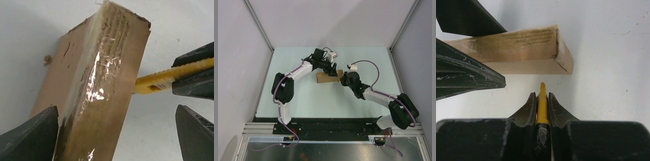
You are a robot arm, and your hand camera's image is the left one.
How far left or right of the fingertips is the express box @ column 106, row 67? 7 mm left
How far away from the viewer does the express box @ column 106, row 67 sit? 148 mm
